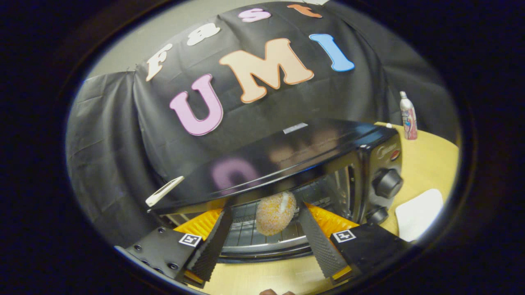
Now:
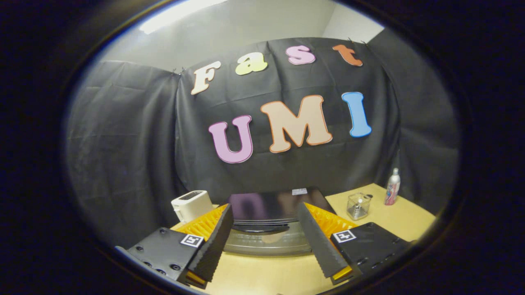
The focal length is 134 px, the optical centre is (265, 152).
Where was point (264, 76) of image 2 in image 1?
[218, 37]
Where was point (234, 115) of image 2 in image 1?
[192, 80]
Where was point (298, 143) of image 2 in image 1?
[275, 85]
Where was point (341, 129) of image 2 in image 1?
[320, 65]
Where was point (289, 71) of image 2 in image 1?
[245, 28]
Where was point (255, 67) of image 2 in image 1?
[208, 34]
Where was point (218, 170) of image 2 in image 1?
[193, 148]
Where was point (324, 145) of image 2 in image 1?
[307, 83]
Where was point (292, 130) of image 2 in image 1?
[262, 73]
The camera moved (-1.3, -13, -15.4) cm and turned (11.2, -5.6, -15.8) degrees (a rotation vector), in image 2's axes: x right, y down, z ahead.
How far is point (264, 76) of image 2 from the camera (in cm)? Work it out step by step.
Same point in image 1: (218, 37)
Lens distortion: too large to triangulate
Estimated depth ~ 73.4 cm
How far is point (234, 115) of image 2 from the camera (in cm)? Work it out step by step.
Same point in image 1: (192, 80)
Lens distortion: too large to triangulate
Estimated depth ~ 79.0 cm
